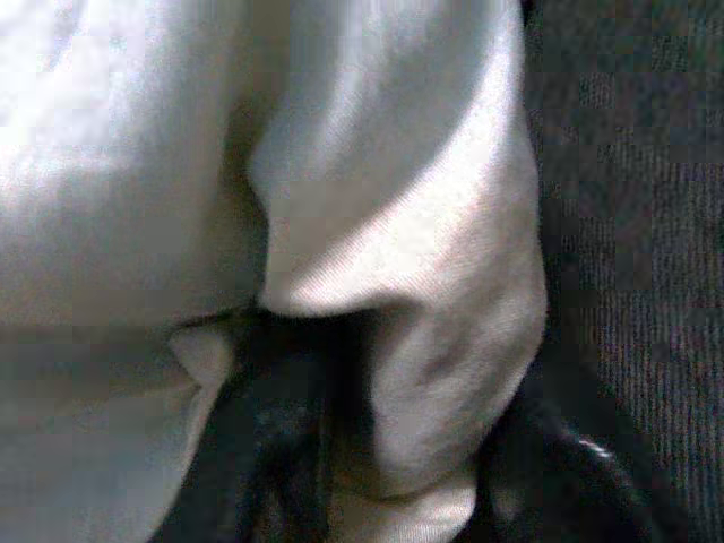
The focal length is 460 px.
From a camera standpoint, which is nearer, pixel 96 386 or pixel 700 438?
pixel 700 438

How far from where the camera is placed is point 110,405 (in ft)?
0.308

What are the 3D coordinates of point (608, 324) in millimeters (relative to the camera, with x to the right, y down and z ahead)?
(39, 9, 73)

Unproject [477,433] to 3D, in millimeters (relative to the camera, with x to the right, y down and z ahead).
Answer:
(17, 24, 65)

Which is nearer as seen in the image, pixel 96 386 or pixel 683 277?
pixel 683 277

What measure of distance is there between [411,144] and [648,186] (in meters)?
0.044

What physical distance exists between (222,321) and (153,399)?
3.1cm

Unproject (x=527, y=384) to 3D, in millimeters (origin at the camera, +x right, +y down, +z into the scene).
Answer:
(22, 15, 60)

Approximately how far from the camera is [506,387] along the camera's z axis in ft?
0.199

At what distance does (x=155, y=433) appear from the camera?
9.4 cm

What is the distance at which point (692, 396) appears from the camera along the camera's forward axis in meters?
0.067

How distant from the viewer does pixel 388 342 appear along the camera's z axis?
6.1cm

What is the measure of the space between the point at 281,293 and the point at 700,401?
0.202 feet

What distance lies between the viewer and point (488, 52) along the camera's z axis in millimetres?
55

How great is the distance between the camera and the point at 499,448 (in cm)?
6.5

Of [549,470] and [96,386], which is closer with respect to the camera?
[549,470]

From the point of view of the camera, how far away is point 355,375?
7.0cm

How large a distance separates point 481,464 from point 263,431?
0.035 m

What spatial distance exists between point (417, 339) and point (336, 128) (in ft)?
0.091

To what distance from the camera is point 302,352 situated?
0.213 ft
